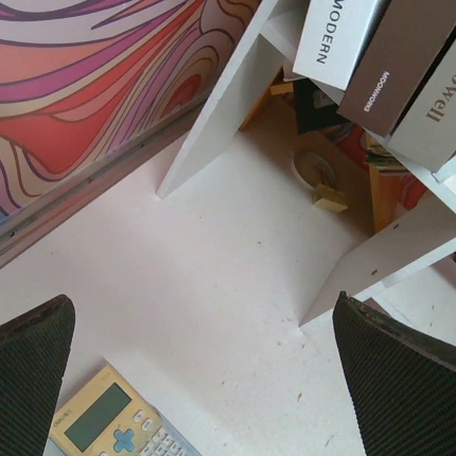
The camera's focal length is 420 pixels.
depth at the calculator @ column 126, row 448 - 13.9 in
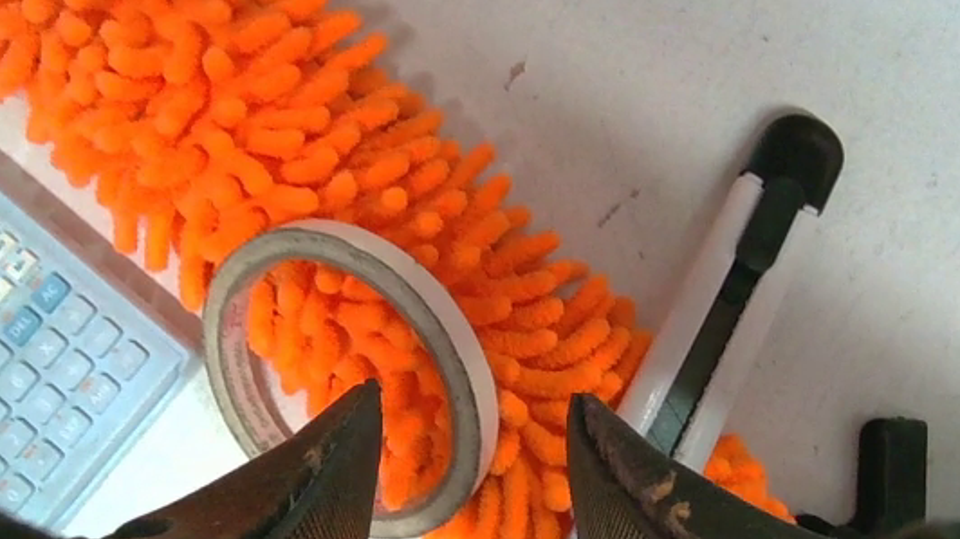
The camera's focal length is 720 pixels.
depth at the tape roll @ column 349, row 249 - 6.9 in
